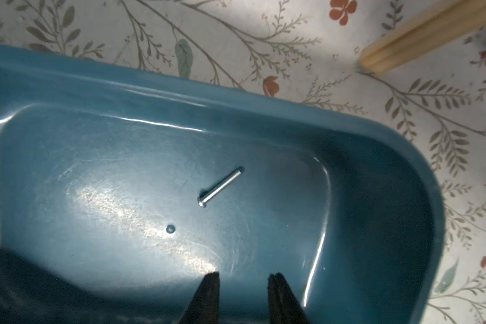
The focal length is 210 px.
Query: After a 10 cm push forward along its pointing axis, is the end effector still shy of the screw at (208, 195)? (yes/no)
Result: No
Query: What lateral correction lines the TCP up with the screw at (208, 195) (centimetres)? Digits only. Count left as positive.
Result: 2.8
